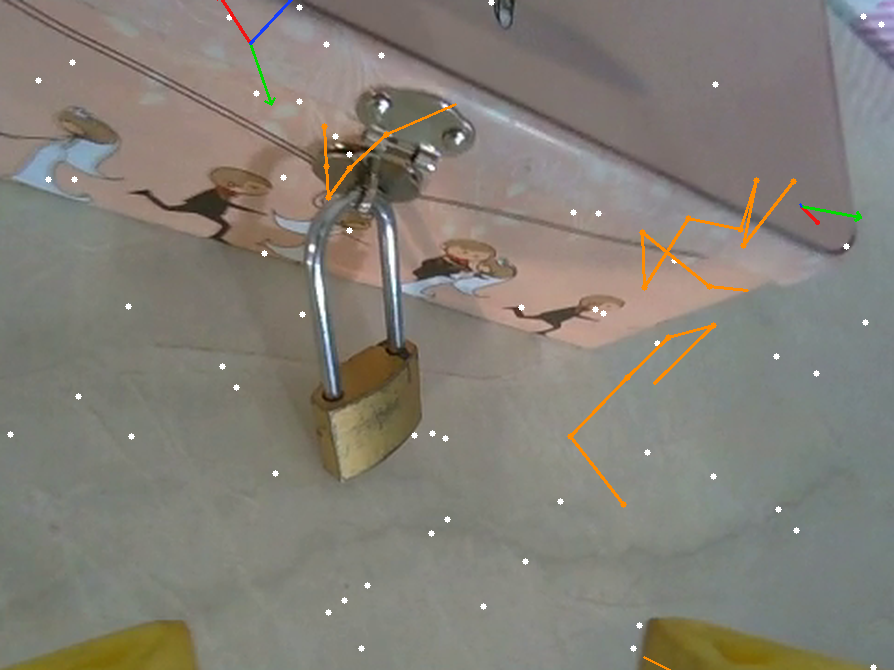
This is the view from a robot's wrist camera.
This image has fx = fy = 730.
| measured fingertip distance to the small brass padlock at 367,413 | 8.5cm |
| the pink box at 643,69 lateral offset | Right: 4.8cm |
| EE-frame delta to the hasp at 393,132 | Left: 0.4cm, then up: 5.6cm, then forward: 7.0cm |
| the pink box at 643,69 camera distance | 15.1cm |
